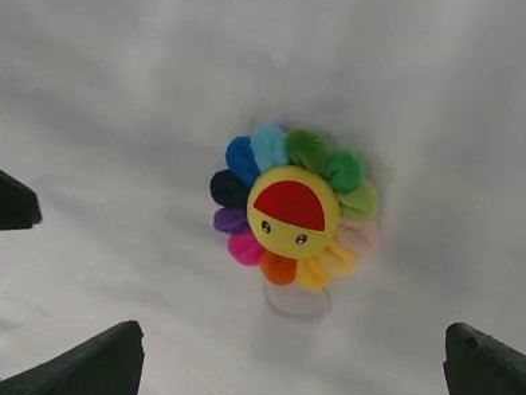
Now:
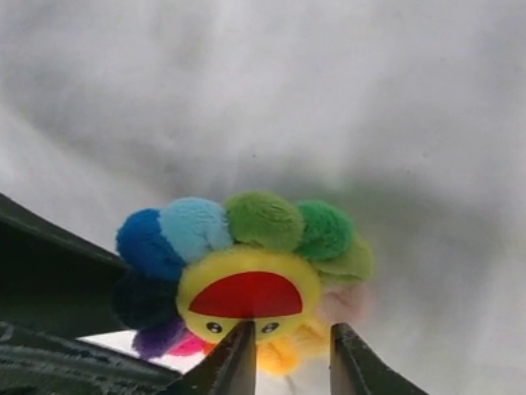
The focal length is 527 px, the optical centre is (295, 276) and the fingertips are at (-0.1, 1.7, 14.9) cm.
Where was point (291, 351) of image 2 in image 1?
[322, 270]
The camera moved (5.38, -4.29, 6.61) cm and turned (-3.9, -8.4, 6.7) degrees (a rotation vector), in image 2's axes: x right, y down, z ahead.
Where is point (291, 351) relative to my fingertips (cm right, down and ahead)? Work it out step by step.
Same point in image 1: (322, 270)
Lens distortion: small
Without the rotation = (322, 270) rotated by (3.9, 8.4, -6.7) degrees = (398, 226)
Disparity in y = 226 - 351 = -125 px
Pixels from centre = 226 - 276 = -50 px
Depth = (focal length * move down - pixels from centre * move ahead) / disparity = (527 * (-4.29) - (-50) * 6.61) / (-125) = (-2260.83 - (-330.5)) / (-125) = -1930.33 / (-125) = 15.4 cm
Right of the camera = (x - centre x) * depth / focal length = (291 - 295) * 15.4 / 527 = -0.1 cm
Down from the camera = (y - centre y) * depth / focal length = (351 - 276) * 15.4 / 527 = 2.2 cm
Offset = (right, down, depth) - fingertips = (-0.1, 2.2, 15.4) - (-0.1, 1.7, 14.9) = (0.0, 0.5, 0.5) cm
Between the fingers? yes
